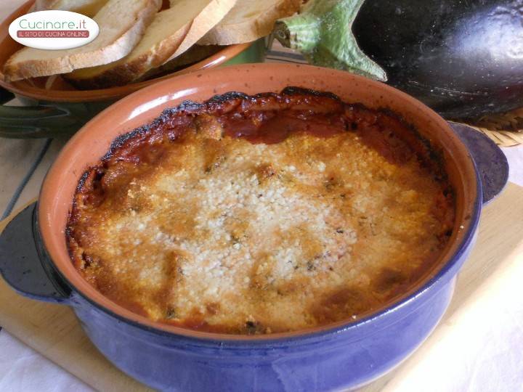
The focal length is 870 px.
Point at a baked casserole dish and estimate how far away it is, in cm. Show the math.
Position in the image: (261, 213)
Endpoints: (69, 230), (452, 198)
Apparent size = √((452 − 69)² + (230 − 198)²) = 384 px
Real size ≈ 18.5 cm
Distance = focal length × real size ÷ apparent size = 870 × 18.5 ÷ 384 = 41.9 cm
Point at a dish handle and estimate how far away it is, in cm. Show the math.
Position in the image: (485, 160)
Endpoints: (463, 124), (500, 192)
Apparent size = √((500 − 463)² + (192 − 124)²) = 77 px
Real size ≈ 3.8 cm
Distance = focal length × real size ÷ apparent size = 870 × 3.8 ÷ 77 = 42.9 cm
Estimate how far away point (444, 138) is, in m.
0.418
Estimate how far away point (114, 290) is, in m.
0.390
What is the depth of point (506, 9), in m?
0.488
